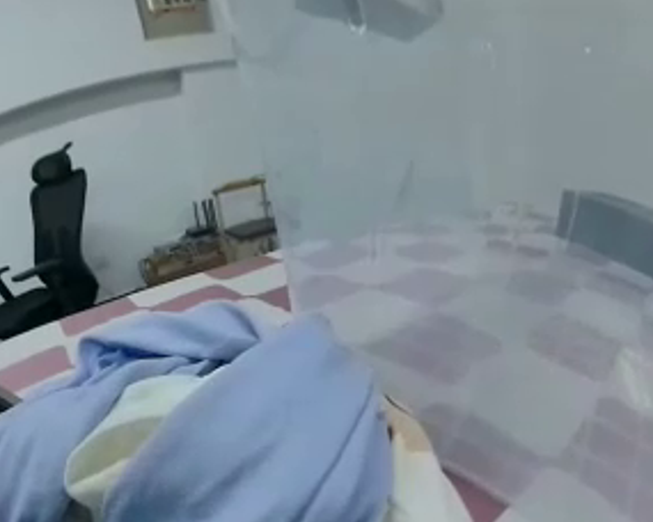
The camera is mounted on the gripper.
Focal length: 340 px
Do you think the surface at 44,230 or the surface at 216,99 is closer to the camera?
=> The surface at 44,230
How much more remote from the camera is the surface at 10,257 than the surface at 28,312 (metres)?
=> 0.52 meters
Taking 3 meters as the threshold, is the surface at 21,186 beyond it from the camera? (yes/no)
=> No
Checking: how far is the surface at 218,223 from my camera right now (metres)?
=> 2.27 meters
